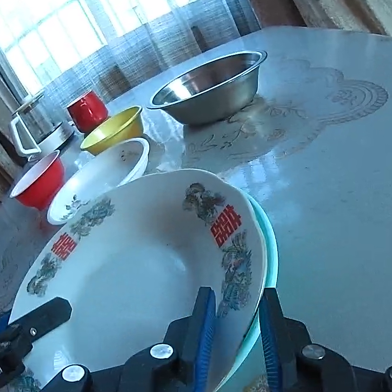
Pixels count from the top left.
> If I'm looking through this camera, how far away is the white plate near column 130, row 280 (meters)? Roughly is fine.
0.18 m.
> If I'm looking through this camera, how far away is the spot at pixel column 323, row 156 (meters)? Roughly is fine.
0.22 m.
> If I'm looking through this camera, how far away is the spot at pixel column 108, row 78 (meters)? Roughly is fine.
1.12 m.
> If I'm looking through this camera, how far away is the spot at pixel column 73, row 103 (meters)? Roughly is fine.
0.64 m.
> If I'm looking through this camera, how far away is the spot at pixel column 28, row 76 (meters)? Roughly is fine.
1.26 m.
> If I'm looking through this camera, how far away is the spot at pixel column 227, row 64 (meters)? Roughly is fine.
0.39 m.
